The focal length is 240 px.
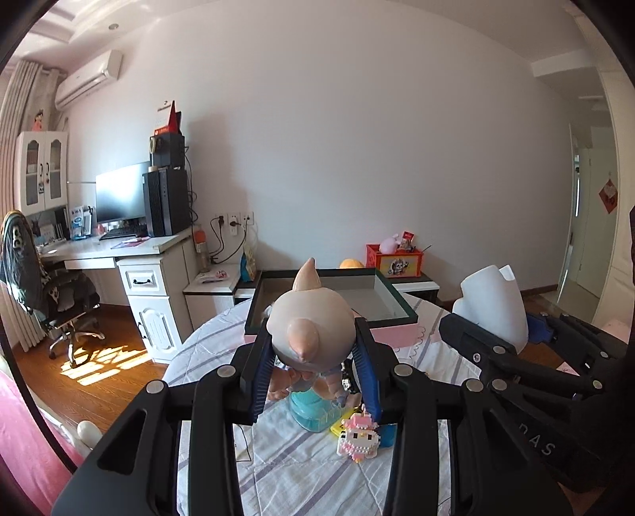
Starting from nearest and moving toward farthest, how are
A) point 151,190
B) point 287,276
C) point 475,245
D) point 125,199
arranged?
1. point 287,276
2. point 151,190
3. point 125,199
4. point 475,245

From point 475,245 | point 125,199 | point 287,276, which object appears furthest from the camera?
point 475,245

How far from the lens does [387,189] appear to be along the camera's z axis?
150.0 centimetres

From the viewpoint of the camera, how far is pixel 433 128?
54.54 inches

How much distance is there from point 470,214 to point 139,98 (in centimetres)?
267.4

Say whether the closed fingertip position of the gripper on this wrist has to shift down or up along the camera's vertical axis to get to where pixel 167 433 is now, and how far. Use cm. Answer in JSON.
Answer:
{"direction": "down", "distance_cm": 1.7}

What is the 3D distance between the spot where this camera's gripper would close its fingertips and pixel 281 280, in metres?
0.446

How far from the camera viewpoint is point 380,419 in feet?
0.208

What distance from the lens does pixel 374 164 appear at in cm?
144.8

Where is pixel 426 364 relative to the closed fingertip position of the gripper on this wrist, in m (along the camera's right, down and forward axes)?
(0.178, 0.127, 0.196)

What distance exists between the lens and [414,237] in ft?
5.267

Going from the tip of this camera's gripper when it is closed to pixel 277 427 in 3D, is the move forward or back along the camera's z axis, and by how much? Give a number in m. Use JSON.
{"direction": "forward", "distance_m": 0.105}

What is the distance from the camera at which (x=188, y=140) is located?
4.304ft

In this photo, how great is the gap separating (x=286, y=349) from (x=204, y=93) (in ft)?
5.770

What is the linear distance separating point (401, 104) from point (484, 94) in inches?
34.86

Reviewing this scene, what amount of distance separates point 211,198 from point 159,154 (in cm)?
46.2

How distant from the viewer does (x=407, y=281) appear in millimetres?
1400

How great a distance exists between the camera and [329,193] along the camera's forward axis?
58.56 inches

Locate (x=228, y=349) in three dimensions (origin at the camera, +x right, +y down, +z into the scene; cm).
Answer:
(-13.9, 14.8, 37.5)

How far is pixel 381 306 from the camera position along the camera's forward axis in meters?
0.510

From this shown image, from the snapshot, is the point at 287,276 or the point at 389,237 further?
the point at 389,237

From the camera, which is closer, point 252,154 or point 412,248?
point 252,154

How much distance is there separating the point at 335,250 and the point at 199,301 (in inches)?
35.60

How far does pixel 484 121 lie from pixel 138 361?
3051 mm

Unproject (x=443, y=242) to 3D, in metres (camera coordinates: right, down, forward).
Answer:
(0.978, -0.137, 1.632)

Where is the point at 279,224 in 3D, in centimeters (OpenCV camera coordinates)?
(-20.6, -22.8, 152.3)

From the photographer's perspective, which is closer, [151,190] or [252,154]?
[151,190]
